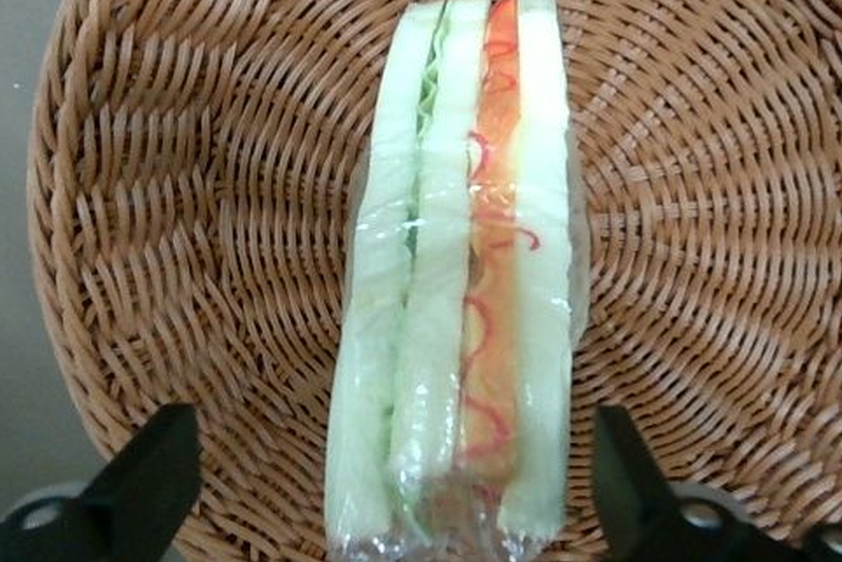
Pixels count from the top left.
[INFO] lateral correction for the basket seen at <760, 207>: Right
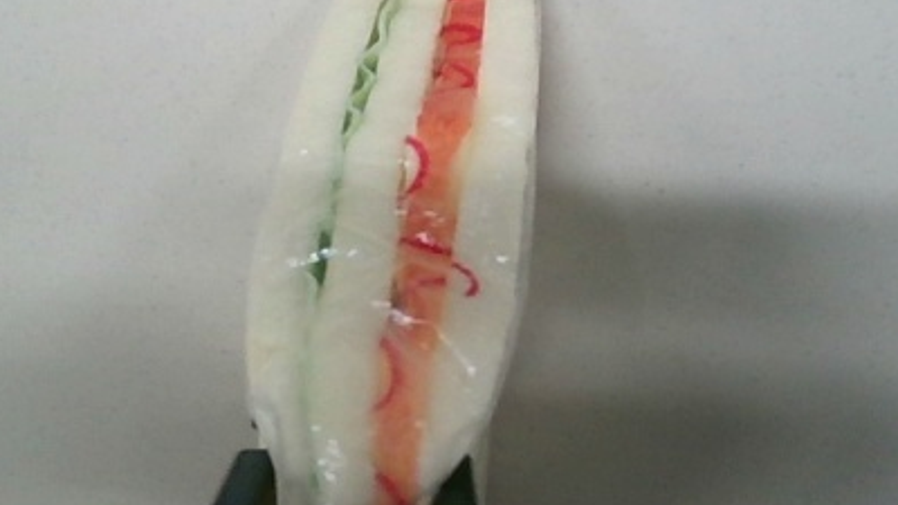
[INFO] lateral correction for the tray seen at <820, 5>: Right
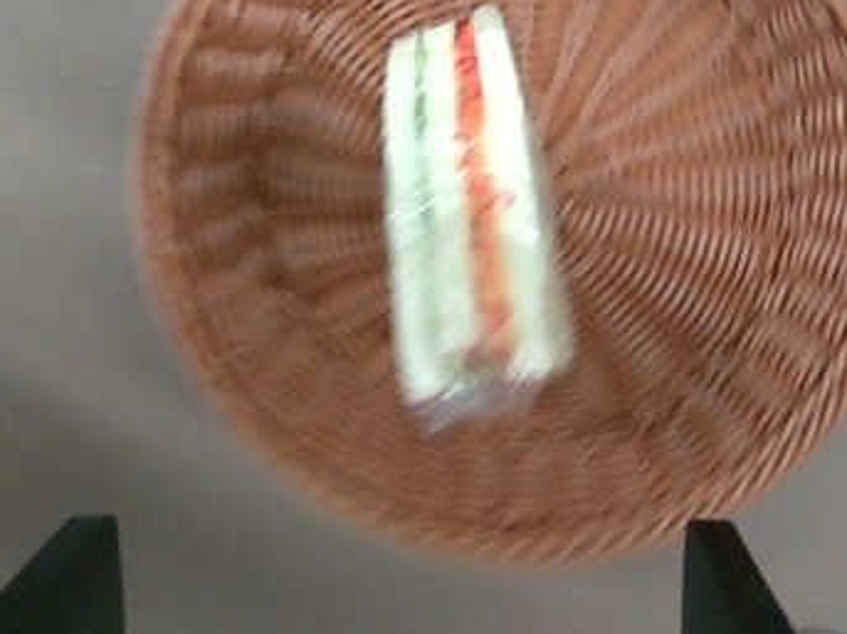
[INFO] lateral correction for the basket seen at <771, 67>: Right
